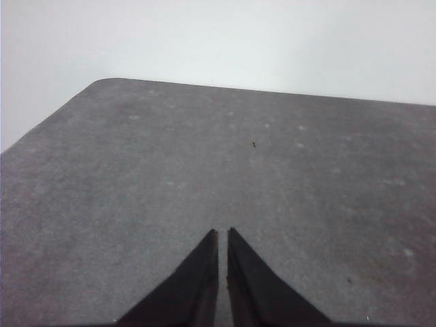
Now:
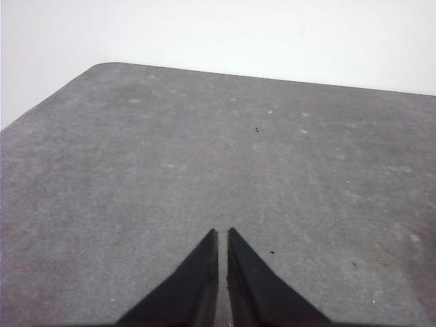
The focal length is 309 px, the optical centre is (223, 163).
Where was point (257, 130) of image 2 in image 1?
[254, 145]
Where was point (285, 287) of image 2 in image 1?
on the gripper
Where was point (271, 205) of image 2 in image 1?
[268, 221]
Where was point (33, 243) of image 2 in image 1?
[37, 265]
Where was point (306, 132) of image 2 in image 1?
[302, 146]
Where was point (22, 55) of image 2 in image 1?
[24, 72]
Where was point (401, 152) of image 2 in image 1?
[395, 164]
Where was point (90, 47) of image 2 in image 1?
[90, 63]
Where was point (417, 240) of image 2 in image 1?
[411, 254]
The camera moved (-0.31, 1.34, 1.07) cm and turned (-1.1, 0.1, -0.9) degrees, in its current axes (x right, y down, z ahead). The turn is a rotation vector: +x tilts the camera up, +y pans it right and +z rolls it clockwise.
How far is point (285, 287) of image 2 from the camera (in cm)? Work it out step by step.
In image 1: it moves with the camera, so can't triangulate
Depth by eye ≈ 8.0 cm
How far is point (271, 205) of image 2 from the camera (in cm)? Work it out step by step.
In image 1: (268, 221)
Lens distortion: small
Corrected for the turn = (268, 221) rotated by (1.1, -0.1, 0.9) degrees = (266, 216)
Shift in y = 216 − 205 = 11 px
Pixels from centre = 216 − 163 = 53 px
Depth = (focal length × move down − pixels from centre × move ahead) / shift = (309 × 1.34 − 53 × 1.07) / 11 = (414.06 − 56.71) / 11 = 357.35 / 11 = 32.5 cm
